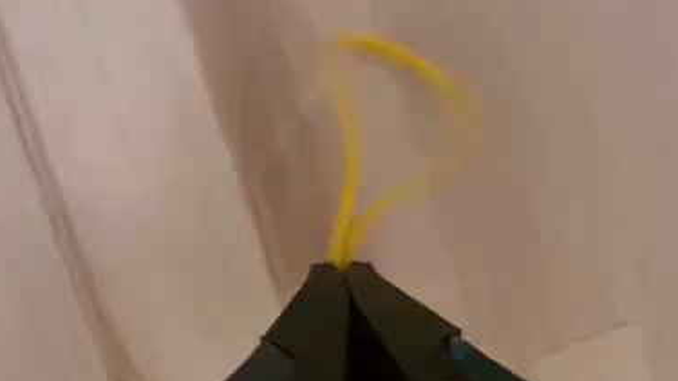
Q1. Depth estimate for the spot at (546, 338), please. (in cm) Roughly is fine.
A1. 17 centimetres

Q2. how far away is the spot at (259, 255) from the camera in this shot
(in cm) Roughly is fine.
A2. 15 centimetres

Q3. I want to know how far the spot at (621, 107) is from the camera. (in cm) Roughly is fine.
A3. 16 centimetres

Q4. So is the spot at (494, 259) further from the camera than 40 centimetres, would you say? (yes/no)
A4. no

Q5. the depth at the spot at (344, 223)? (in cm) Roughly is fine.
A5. 15 centimetres

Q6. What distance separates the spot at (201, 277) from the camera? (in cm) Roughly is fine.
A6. 14 centimetres

